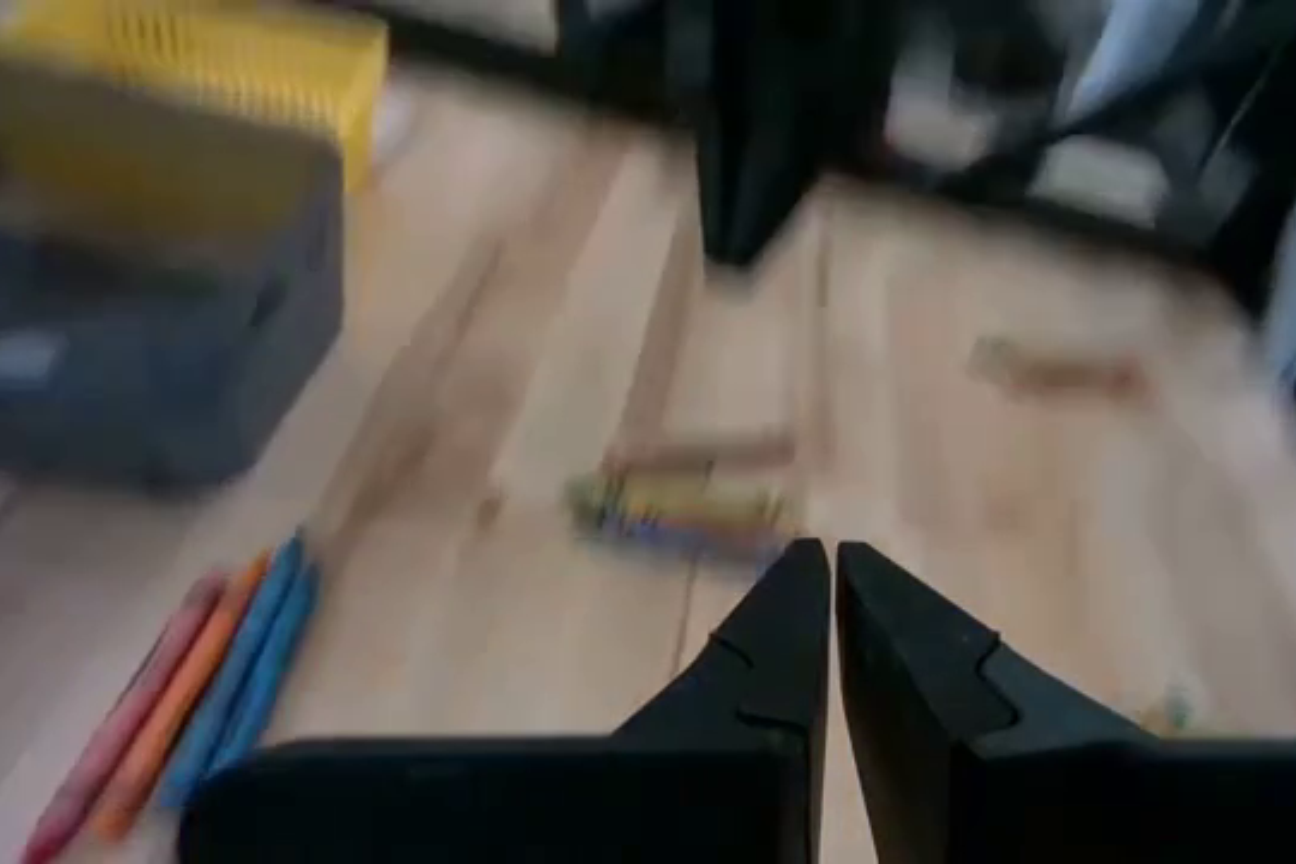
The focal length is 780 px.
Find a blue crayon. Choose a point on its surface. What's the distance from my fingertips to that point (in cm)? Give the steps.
Where the fingertips would meet: at (835, 575), depth ≈ 11.0 cm
Blue crayon: at (198, 742), depth ≈ 21.5 cm
Ahead = object depth - fingertip depth = 21.5 - 11.0 = 10.5 cm
Right of the fingertips ≈ -16.8 cm
Down from the fingertips ≈ 6.6 cm
Total distance = √(ahead² + right² + down²) = √(10.5² + (-16.8)² + 6.6²) = 20.9 cm
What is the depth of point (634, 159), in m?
0.504
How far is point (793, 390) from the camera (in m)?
0.390
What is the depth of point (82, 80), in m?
0.300
